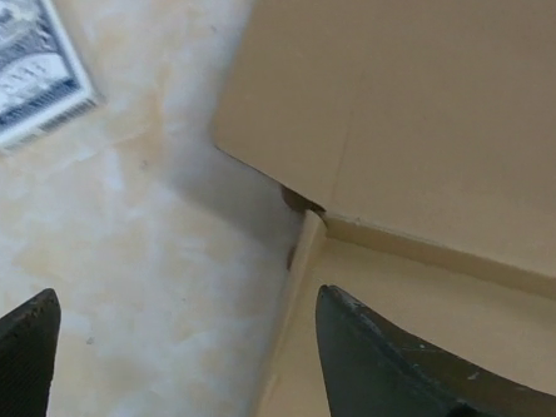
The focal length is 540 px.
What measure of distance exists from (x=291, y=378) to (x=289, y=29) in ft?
0.587

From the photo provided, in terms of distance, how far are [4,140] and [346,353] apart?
0.238 metres

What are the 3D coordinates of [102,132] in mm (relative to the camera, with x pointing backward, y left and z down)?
(-300, 101, -44)

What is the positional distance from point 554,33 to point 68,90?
0.257 m

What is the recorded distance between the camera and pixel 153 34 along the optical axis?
0.310 metres

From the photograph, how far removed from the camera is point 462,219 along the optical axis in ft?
0.776

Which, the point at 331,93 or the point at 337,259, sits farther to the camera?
the point at 337,259

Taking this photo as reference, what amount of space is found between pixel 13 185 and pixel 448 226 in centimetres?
23.0

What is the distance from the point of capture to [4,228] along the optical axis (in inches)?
11.41

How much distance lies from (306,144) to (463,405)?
178mm

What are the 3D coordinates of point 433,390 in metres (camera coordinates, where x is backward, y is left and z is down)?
(-0.085, -0.023, 0.027)

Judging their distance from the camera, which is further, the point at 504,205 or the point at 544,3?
the point at 544,3

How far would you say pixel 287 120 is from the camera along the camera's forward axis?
0.249 m

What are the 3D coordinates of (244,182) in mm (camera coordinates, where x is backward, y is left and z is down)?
(-297, 19, -14)

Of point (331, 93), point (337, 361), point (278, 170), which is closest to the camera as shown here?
point (337, 361)

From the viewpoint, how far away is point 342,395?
125 millimetres

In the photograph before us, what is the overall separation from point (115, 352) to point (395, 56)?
0.214 meters

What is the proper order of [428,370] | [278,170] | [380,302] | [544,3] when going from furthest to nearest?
1. [544,3]
2. [380,302]
3. [278,170]
4. [428,370]

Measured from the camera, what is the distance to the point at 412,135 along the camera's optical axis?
25.8 cm

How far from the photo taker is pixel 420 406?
86 millimetres

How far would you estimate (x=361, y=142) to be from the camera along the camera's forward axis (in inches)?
9.92

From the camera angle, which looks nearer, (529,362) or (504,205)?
(504,205)

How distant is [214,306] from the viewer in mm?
286
